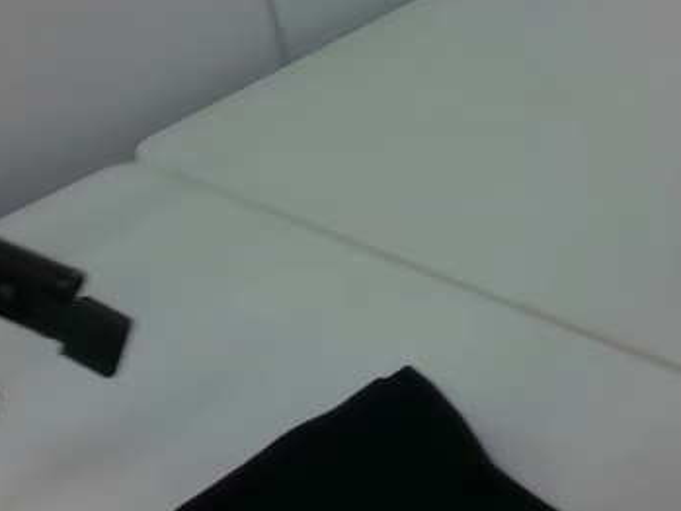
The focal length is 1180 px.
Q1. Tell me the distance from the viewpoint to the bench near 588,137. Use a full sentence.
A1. The estimated depth of the bench near 588,137 from the camera is 71.9 centimetres.

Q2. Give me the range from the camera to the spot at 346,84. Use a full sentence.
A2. From the viewpoint of this photo, the spot at 346,84 is 89.9 centimetres away.

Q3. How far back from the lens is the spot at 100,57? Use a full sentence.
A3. Seen from the camera, the spot at 100,57 lies at a depth of 90.9 centimetres.

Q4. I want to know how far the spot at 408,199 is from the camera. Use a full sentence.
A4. The z-distance from the camera to the spot at 408,199 is 70.7 centimetres.

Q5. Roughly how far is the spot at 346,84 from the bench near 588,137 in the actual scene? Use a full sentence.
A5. The direct distance between the spot at 346,84 and the bench near 588,137 works out to 23.8 centimetres.

